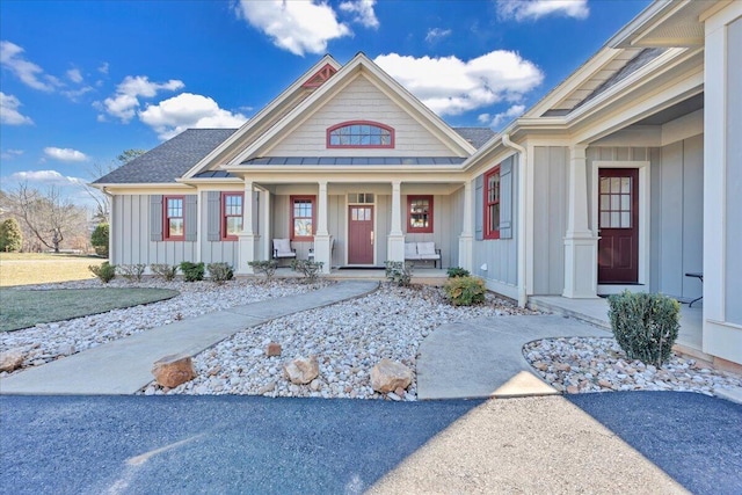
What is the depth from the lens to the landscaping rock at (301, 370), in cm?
277.1
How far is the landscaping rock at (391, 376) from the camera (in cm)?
264.8
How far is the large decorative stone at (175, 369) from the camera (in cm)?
274.4
